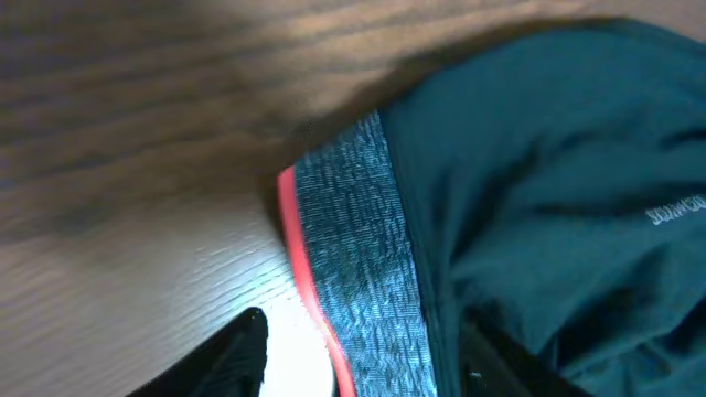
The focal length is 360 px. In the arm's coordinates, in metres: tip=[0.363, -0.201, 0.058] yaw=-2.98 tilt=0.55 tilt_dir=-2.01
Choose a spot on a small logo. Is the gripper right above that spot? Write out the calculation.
Small logo: at (663, 214)
Spot straight below the gripper: (316, 287)
Error right in the image ≈ 0.184 m
Error up in the image ≈ 0.027 m
Image right, in the arm's axes = (cos(yaw), sin(yaw)) = (cos(-2.98), sin(-2.98)) = (-0.987, -0.161)
Image up, in the arm's axes = (-sin(yaw), cos(yaw)) = (0.161, -0.987)
Move = error right × image right + error up × image up = 0.184 × (-0.987, -0.161) + 0.027 × (0.161, -0.987) = (-0.177, -0.056) m
Goal = tip + move = (0.363, -0.201) + (-0.177, -0.056) = (0.186, -0.257) m
Length of the move = √((-0.177)² + (-0.056)²) = 0.186 m
Lined up (within 0.02 m)? 0.186 ≥ 0.02, so no
